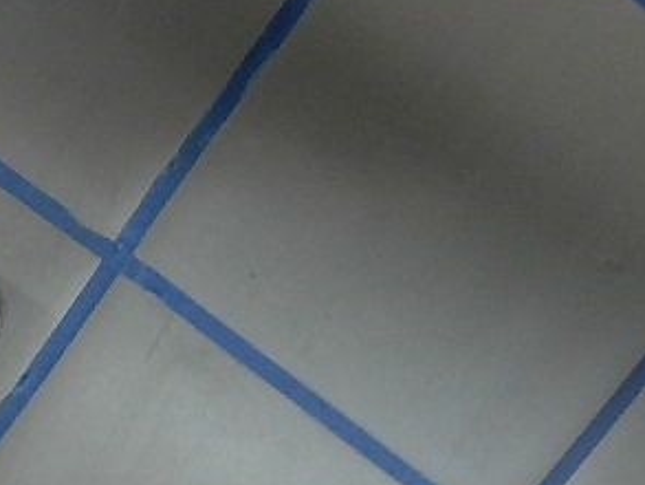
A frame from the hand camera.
Can you tell how far pixel (436, 102) is from the camera?
a) 11.8 cm
b) 49.1 cm
c) 24.1 cm

b)

Distance of pixel (42, 375) from the lens?
a) 47.6 cm
b) 69.0 cm

a)

How far away does pixel (161, 265) sit from the point where this was shot?
a) 12.9 cm
b) 24.9 cm
c) 48.1 cm

c)

Estimate, in the real 3D scene, the distance from pixel (436, 102) to pixel (276, 230).
a) 3.3 cm
b) 5.6 cm
c) 9.5 cm
d) 1.9 cm

c)

Tell me the distance between pixel (280, 358) and pixel (300, 102).
a) 17.2 cm
b) 12.1 cm
c) 35.1 cm
d) 24.6 cm

b)

Distance of pixel (280, 358) from camera < 65 cm?
a) Yes
b) No

a)

What depth does the camera see pixel (300, 102) at?
a) 48.4 cm
b) 496.6 cm
c) 228.5 cm
d) 105.1 cm

a)

Range to pixel (276, 230)?
a) 48.6 cm
b) 75.0 cm

a)

